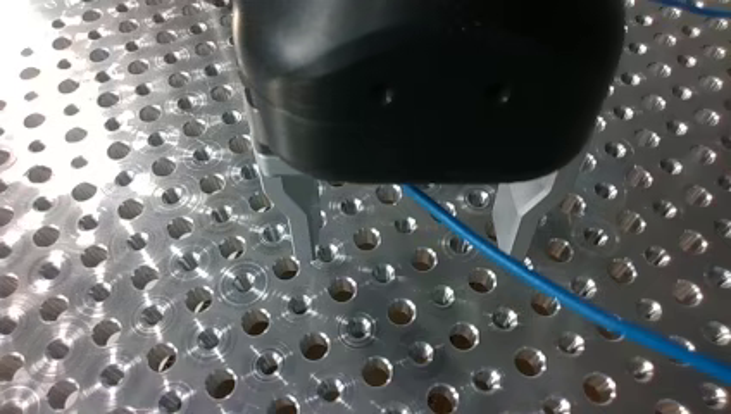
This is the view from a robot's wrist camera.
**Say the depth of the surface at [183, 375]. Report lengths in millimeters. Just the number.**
154

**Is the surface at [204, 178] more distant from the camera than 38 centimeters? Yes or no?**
No

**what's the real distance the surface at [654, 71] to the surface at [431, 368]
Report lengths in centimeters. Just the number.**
16.0

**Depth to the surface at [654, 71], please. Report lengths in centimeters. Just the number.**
22.0

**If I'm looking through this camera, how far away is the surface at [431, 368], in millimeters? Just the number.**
155

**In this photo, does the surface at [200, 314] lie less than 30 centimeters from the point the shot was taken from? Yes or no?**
Yes

